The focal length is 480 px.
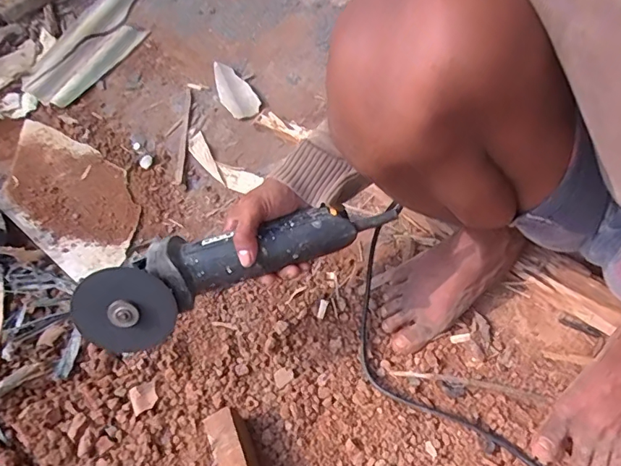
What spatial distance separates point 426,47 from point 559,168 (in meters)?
0.16

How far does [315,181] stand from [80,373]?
40.6 cm

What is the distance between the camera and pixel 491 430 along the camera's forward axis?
54.6 cm

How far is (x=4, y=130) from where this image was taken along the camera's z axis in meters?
0.90

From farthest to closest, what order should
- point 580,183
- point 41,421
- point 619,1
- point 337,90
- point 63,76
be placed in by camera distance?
point 63,76 → point 41,421 → point 580,183 → point 337,90 → point 619,1

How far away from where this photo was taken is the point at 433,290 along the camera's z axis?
60.2 centimetres

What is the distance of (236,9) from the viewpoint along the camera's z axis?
39.46 inches

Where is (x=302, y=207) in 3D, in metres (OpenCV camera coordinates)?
(-0.009, -0.028, 0.512)

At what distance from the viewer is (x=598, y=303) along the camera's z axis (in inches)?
22.87

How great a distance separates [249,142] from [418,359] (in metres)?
0.46

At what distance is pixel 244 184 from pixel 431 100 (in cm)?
57.2

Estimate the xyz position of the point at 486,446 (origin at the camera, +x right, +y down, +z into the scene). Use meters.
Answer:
(0.198, 0.240, 0.535)

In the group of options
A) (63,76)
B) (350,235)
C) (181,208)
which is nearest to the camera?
(350,235)

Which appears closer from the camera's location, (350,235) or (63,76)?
(350,235)

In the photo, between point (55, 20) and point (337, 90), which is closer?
point (337, 90)

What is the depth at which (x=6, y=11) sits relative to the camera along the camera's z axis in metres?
1.04

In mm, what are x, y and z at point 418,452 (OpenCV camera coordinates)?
(122, 248, 538)

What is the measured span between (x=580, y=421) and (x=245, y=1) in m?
0.95

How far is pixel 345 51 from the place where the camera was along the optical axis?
0.826 feet

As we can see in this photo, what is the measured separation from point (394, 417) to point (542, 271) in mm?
265

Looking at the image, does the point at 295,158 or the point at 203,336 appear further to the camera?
the point at 203,336

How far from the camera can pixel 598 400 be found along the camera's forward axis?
512 millimetres

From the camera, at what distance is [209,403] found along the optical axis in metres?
0.59
